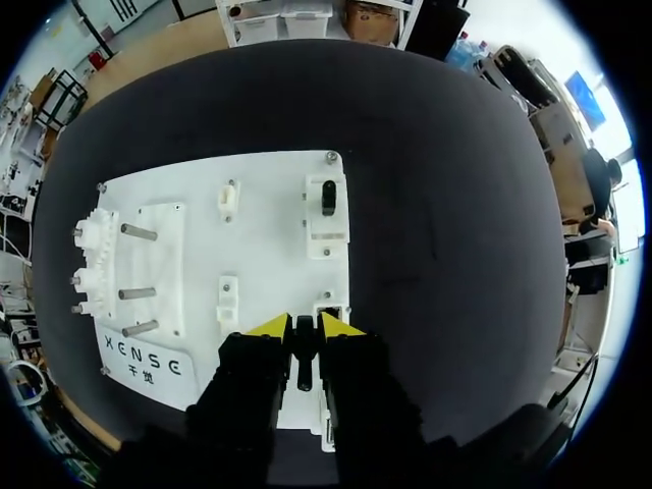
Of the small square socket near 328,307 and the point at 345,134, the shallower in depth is the small square socket near 328,307.
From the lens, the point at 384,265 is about seventeen centimetres away.
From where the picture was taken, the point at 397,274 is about seventeen centimetres away.
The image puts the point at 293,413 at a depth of fourteen centimetres.
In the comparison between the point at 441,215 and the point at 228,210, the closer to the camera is the point at 228,210.
